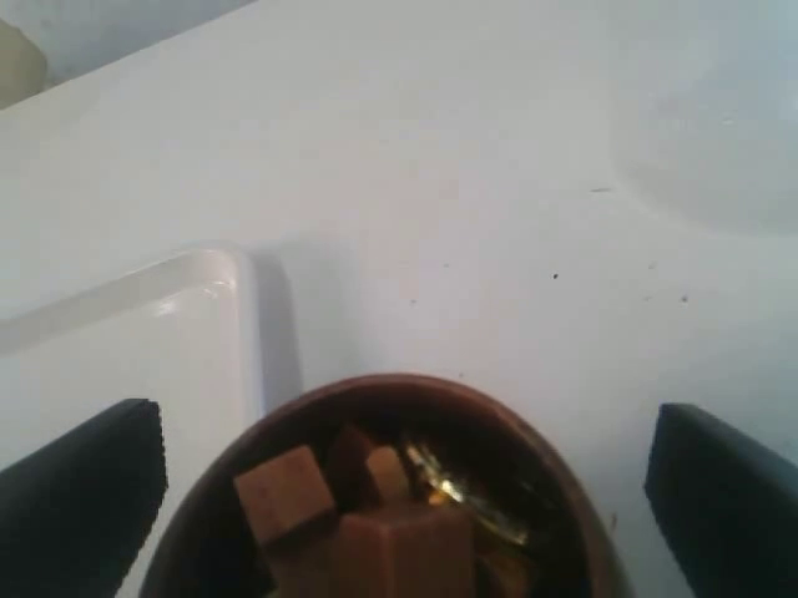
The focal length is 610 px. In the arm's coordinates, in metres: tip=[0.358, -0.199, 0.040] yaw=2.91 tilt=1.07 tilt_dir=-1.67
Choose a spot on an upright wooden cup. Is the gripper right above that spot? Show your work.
Upright wooden cup: at (399, 404)
Where the gripper would land: (406, 434)
Offset right in the picture ~ 0.003 m
Offset up in the picture ~ -0.002 m
Picture right, in the arm's axes = (cos(yaw), sin(yaw)) = (cos(2.91), sin(2.91)) = (-0.973, 0.230)
Picture up, in the arm's axes = (-sin(yaw), cos(yaw)) = (-0.230, -0.973)
Move = offset right * picture right + offset up * picture up = 0.003 * (-0.973, 0.230) + (-0.002) * (-0.230, -0.973) = (-0.002, 0.003) m
Goal = tip + move = (0.358, -0.199) + (-0.002, 0.003) = (0.356, -0.196) m
Distance to move = sqrt((-0.002)**2 + 0.003**2) = 0.004 m
Lined up (within 0.02 m)? 0.004 < 0.02, so yes
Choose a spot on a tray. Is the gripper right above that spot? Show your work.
Tray: at (233, 268)
Where the gripper would land: (406, 434)
Offset right in the picture ~ -0.084 m
Offset up in the picture ~ 0.107 m
Picture right, in the arm's axes = (cos(yaw), sin(yaw)) = (cos(2.91), sin(2.91)) = (-0.973, 0.230)
Picture up, in the arm's axes = (-sin(yaw), cos(yaw)) = (-0.230, -0.973)
Move = offset right * picture right + offset up * picture up = -0.084 * (-0.973, 0.230) + 0.107 * (-0.230, -0.973) = (0.057, -0.123) m
Goal = tip + move = (0.358, -0.199) + (0.057, -0.123) = (0.415, -0.322) m
Distance to move = sqrt(0.057**2 + (-0.123)**2) = 0.136 m
Lined up (within 0.02 m)? 0.136 >= 0.02, so no
